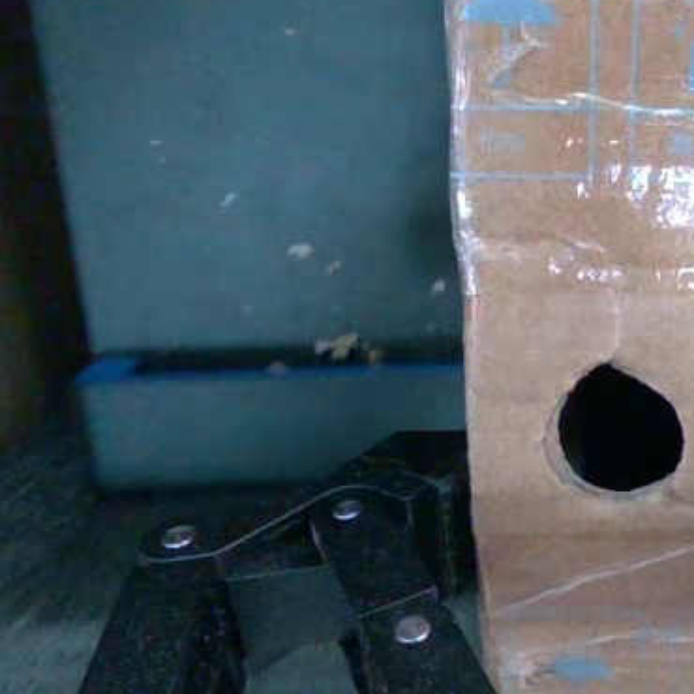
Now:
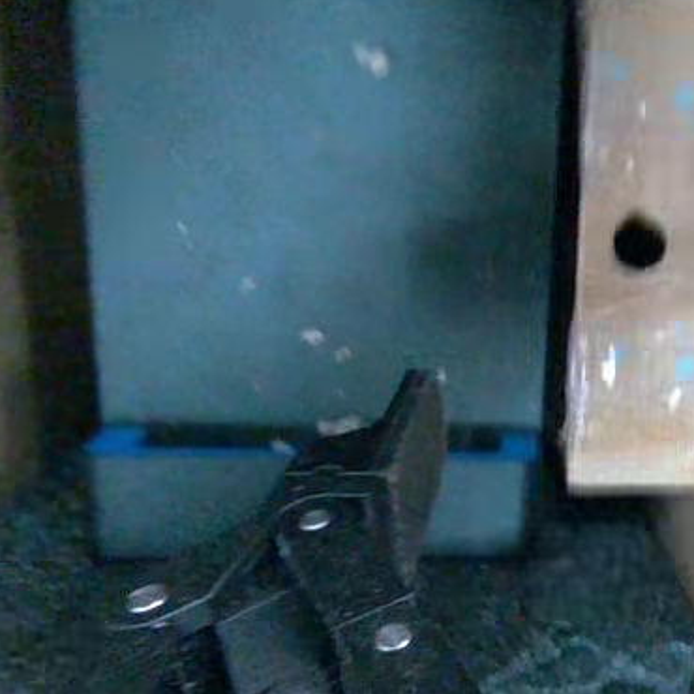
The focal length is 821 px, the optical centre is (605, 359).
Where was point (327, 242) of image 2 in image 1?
[308, 149]
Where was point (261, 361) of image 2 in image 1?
[250, 281]
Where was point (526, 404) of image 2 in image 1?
hidden
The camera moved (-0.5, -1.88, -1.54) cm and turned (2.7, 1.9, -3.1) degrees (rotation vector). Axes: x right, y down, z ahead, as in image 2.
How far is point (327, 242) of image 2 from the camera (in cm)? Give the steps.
Match in image 1: (308, 149)
Lens distortion: small
With the camera's turn undone = (308, 149) rotated by (-2.7, -1.9, 3.1) degrees = (291, 171)
Parallax in y = 171 − 242 = -71 px
Pixels from centre = 171 − 359 = -188 px
Depth = (focal length × move down − pixels from centre × move ahead) ÷ parallax = (821 × (-1.88) − (-188) × (-1.54)) ÷ (-71) = (-1543.48 − 289.52) ÷ (-71) = -1833 ÷ (-71) = 25.8 cm
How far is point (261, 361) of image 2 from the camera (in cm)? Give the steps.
Match in image 1: (250, 281)
Lens distortion: small
With the camera's turn undone = (250, 281) rotated by (-2.7, -1.9, 3.1) degrees = (222, 299)
Parallax in y = 299 − 361 = -62 px
Pixels from centre = 299 − 359 = -60 px
Depth = (focal length × move down − pixels from centre × move ahead) ÷ parallax = (821 × (-1.88) − (-60) × (-1.54)) ÷ (-62) = (-1543.48 − 92.4) ÷ (-62) = -1635.88 ÷ (-62) = 26.4 cm
